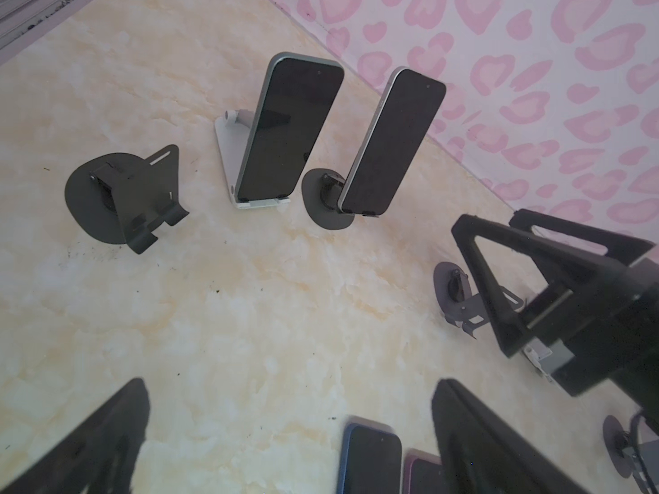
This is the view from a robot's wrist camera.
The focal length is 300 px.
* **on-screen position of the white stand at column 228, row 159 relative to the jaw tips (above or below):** above
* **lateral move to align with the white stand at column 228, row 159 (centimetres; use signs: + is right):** -7
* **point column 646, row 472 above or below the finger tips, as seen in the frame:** below
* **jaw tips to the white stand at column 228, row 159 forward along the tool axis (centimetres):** 28
